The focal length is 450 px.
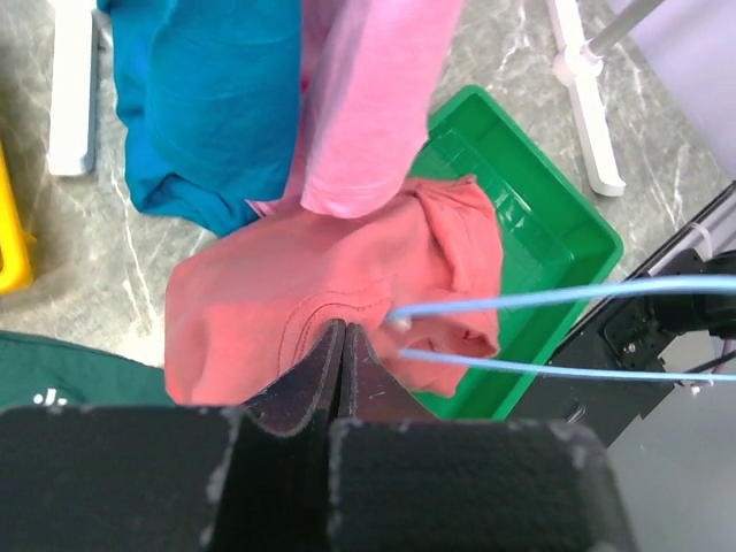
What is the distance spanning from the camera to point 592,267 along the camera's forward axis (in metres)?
0.48

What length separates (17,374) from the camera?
0.35 m

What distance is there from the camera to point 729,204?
2.077 ft

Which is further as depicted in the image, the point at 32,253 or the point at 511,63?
the point at 511,63

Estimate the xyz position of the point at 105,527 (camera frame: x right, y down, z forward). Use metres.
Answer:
(-0.017, 0.016, 0.029)

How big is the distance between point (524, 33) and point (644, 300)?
0.38 metres

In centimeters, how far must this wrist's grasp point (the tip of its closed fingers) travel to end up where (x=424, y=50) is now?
11.5

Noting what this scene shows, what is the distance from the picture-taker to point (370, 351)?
115 mm

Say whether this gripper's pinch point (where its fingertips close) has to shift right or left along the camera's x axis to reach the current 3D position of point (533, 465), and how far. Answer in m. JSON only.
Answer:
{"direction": "right", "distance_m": 0.017}

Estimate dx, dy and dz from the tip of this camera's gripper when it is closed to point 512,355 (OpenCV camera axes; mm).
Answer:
(155, 61, 311)

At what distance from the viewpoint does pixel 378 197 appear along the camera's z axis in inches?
9.40

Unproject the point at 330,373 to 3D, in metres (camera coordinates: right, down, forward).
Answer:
(-0.008, 0.021, 0.098)

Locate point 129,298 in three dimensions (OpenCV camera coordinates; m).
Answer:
(-0.208, 0.017, 0.393)

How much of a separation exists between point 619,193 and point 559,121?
4.71 inches

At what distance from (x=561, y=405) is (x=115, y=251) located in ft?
1.56

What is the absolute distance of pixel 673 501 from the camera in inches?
19.81

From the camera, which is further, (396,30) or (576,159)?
(576,159)

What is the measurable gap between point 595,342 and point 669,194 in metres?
0.26

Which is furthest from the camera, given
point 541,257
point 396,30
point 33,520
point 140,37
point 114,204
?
point 541,257

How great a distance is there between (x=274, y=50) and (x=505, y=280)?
38.7 cm

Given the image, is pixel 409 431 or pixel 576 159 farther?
pixel 576 159

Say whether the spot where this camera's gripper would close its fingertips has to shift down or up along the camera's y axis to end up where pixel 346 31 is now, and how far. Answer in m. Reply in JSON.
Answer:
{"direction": "up", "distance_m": 0.122}

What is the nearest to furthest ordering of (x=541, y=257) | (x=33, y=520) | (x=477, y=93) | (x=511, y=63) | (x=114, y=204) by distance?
(x=33, y=520) < (x=114, y=204) < (x=477, y=93) < (x=541, y=257) < (x=511, y=63)

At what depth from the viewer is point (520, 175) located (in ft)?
1.67

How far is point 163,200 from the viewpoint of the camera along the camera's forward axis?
15.96 inches

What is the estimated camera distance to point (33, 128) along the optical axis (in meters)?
0.40

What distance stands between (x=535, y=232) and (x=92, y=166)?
1.522ft
